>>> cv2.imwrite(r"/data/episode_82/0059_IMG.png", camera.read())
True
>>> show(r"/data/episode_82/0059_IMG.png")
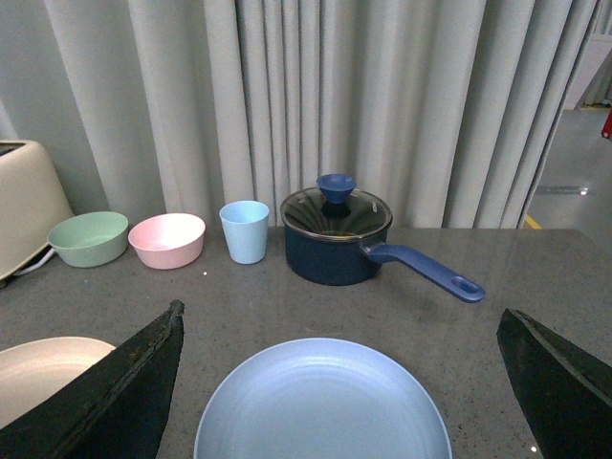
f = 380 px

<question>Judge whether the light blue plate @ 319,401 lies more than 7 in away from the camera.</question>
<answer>yes</answer>
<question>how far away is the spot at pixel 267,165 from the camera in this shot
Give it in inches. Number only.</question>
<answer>25.4</answer>
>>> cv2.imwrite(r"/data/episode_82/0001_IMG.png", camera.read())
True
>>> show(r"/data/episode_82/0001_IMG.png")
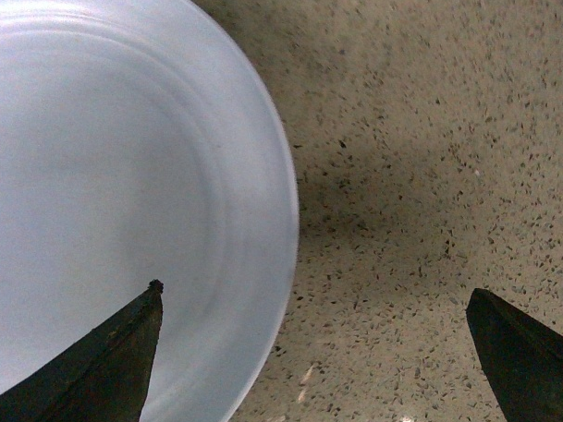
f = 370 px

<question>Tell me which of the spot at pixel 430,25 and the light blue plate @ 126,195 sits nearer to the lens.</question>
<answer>light blue plate @ 126,195</answer>
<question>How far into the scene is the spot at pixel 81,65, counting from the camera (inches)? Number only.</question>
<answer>5.7</answer>
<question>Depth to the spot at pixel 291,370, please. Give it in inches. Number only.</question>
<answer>5.8</answer>
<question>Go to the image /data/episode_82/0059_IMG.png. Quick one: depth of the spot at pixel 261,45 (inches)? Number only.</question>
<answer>21.4</answer>
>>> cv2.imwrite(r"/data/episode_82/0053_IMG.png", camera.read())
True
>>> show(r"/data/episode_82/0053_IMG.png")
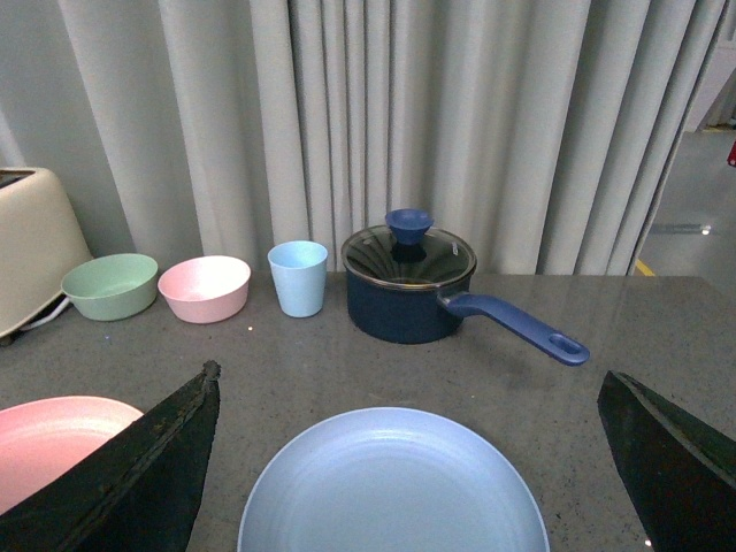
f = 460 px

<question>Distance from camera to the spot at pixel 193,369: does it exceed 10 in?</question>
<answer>yes</answer>
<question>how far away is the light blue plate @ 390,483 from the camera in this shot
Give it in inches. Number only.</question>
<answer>15.0</answer>
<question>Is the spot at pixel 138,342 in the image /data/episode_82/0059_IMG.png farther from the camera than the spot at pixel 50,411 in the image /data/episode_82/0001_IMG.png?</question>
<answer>yes</answer>
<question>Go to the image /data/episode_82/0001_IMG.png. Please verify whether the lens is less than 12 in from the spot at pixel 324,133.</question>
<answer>yes</answer>
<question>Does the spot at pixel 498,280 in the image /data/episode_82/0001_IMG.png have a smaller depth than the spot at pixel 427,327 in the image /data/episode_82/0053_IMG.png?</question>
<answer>yes</answer>
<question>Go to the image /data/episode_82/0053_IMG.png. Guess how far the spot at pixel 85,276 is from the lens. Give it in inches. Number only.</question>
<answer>24.9</answer>
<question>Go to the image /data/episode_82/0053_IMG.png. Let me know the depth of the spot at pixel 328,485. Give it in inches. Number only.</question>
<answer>14.8</answer>
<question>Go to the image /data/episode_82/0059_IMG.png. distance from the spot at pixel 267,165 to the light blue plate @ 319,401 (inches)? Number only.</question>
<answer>15.6</answer>
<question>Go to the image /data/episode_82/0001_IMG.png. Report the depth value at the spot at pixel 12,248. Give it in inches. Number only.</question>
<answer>5.4</answer>
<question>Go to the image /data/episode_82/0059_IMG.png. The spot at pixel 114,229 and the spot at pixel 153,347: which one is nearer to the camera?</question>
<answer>spot at pixel 153,347</answer>
